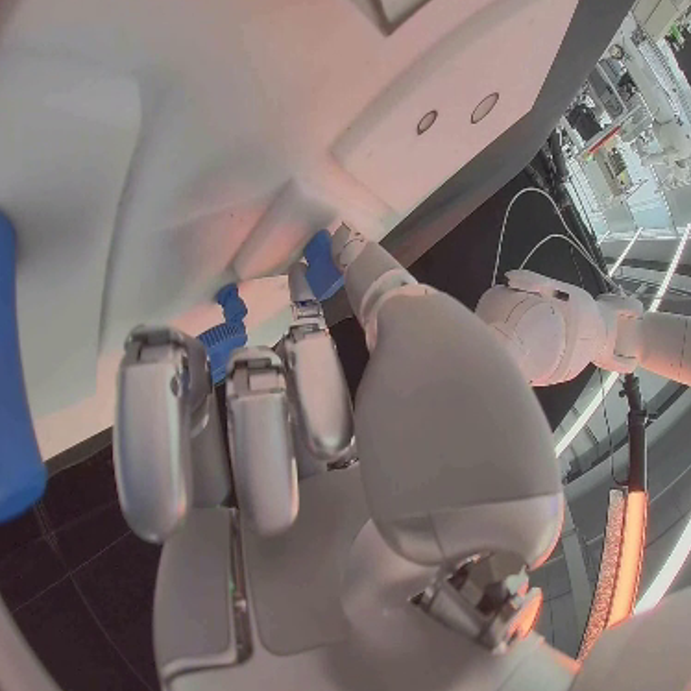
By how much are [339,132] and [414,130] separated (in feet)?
0.135

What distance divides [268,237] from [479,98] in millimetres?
126

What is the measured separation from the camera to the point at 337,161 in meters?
0.097

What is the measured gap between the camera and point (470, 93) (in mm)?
86

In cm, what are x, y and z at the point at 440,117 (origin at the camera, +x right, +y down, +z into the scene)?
(4.6, -9.0, 9.6)

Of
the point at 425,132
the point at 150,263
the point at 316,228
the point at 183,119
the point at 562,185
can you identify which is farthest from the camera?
the point at 562,185

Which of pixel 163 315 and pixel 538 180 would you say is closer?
pixel 163 315

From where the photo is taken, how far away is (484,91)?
89 mm

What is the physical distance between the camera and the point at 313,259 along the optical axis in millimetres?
131

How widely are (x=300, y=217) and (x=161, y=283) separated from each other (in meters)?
0.068

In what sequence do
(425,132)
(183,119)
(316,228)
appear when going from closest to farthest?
1. (183,119)
2. (425,132)
3. (316,228)

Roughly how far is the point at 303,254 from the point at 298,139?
0.069m

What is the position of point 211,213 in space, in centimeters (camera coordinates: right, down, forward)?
(-5.0, -3.7, 7.9)

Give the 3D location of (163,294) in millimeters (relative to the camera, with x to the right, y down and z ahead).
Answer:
(-83, -17, 96)

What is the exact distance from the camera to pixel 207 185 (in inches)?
2.64

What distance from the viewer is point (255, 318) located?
0.209 meters

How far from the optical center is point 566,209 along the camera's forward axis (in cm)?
47.3

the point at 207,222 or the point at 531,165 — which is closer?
the point at 207,222

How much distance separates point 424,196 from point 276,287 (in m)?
0.141

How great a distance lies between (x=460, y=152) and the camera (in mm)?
151

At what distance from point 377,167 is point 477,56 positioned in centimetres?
6.4

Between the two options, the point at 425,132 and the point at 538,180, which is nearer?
the point at 425,132

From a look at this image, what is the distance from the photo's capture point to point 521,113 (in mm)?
143
